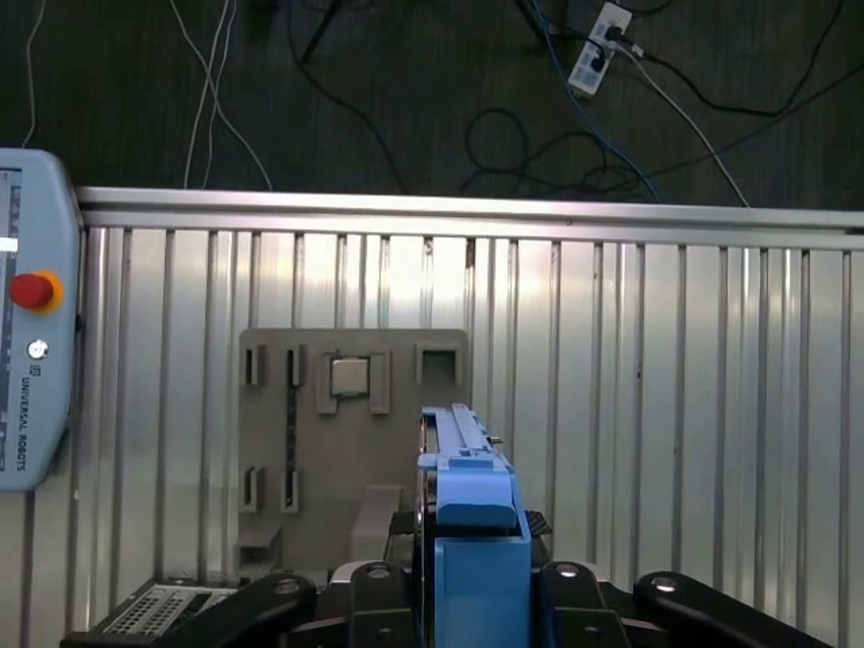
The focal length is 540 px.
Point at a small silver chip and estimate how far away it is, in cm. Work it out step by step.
Pixel: (348, 375)
Endpoints: (350, 358), (350, 396)
Size in pixels = 396 − 358 = 38 px
Physical size ≈ 3.4 cm
Distance from the camera = focal length × physical size / size in pixels = 540 × 3.4 / 38 = 48.3 cm
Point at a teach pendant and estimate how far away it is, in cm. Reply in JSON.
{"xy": [29, 351], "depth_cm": 45.6}
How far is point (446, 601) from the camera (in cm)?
11.6
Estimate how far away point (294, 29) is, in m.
1.34
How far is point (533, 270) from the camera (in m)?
0.50
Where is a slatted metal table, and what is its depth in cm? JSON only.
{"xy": [675, 405], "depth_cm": 50.1}
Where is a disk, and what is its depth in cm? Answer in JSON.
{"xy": [473, 520], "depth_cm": 11.9}
